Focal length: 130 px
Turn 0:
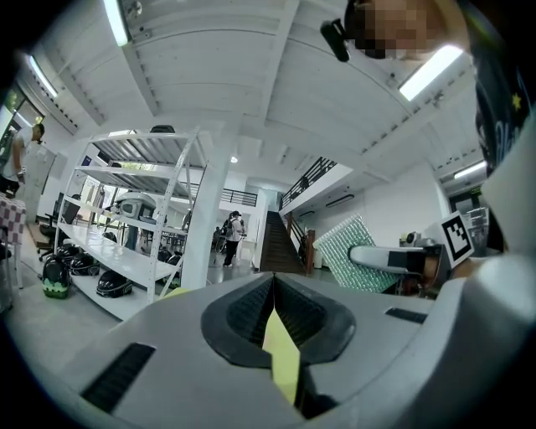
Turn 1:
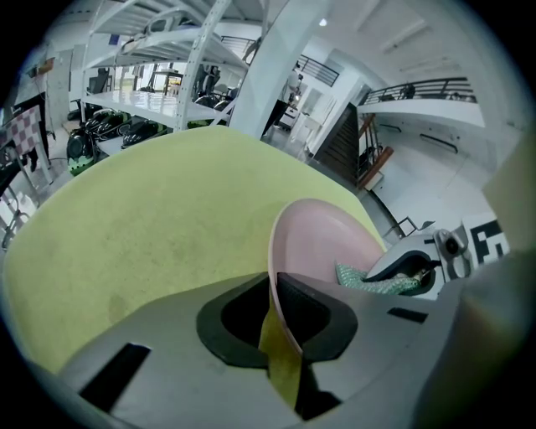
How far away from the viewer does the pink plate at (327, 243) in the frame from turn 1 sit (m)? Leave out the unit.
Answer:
0.18
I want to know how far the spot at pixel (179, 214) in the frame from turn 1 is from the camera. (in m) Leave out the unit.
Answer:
0.12
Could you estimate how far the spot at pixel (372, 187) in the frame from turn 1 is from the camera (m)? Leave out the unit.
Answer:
3.49
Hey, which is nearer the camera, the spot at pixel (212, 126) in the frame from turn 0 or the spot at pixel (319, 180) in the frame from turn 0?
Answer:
spot at pixel (212, 126) in the frame from turn 0
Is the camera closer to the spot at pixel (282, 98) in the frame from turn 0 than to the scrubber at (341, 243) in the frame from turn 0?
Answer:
no
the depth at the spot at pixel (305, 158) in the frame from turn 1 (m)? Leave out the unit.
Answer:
2.44
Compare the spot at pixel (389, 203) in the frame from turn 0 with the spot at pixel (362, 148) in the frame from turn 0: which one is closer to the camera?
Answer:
spot at pixel (362, 148) in the frame from turn 0
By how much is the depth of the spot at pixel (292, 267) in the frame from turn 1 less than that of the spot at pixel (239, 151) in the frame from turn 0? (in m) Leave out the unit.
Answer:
5.52
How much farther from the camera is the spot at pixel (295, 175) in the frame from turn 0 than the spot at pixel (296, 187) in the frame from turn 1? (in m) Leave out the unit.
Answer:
6.17
